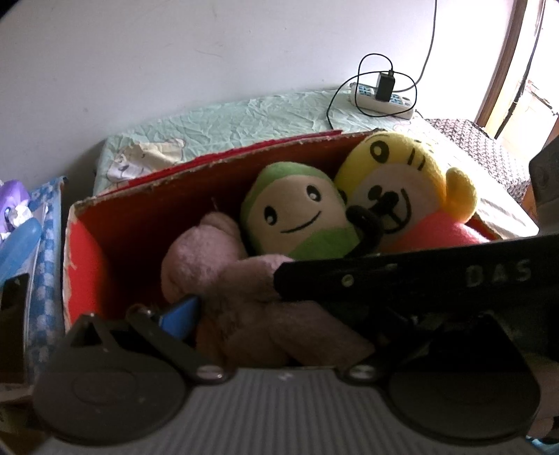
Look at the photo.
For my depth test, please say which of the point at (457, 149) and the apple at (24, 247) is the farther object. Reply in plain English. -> I'd need a view that shows the apple, and this one doesn't.
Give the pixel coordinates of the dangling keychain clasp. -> I don't see any dangling keychain clasp in this image.
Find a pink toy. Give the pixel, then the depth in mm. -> (224, 280), 133 millimeters
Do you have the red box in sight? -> Yes.
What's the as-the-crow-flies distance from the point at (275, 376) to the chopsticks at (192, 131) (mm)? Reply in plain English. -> I'd need a view that shows the chopsticks, and this one doesn't.
